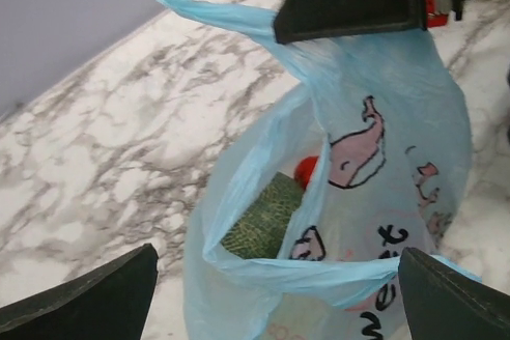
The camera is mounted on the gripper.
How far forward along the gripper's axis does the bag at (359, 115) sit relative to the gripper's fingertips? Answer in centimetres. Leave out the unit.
11.2
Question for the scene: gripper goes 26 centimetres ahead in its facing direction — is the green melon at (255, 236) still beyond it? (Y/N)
N
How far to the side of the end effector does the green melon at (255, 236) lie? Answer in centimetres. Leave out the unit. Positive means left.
+2.8
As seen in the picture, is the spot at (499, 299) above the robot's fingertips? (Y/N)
N
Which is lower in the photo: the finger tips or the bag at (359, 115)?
the finger tips
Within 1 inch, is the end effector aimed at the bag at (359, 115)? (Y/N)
N
